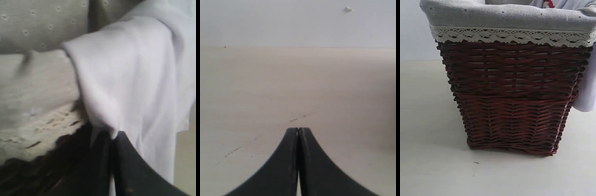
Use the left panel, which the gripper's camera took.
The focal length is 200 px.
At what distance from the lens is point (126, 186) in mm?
66

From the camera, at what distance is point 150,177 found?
7.2 cm

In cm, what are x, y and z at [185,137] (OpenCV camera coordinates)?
(24.4, 11.0, 55.4)

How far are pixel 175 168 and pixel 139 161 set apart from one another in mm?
441

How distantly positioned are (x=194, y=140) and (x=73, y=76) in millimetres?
545

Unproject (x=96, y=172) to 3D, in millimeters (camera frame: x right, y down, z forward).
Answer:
(0, 27, 76)

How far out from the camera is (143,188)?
0.06 meters

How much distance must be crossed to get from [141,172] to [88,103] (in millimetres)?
41

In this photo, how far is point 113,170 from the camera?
107 mm

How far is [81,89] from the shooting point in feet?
0.32

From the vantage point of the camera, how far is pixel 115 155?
97mm

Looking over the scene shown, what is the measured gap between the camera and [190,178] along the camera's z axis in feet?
1.48

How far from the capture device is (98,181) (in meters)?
0.07

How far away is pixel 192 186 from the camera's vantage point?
0.44 metres

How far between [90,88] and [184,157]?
0.48 meters

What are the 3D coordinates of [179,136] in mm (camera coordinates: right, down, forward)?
(227, 108, 554)
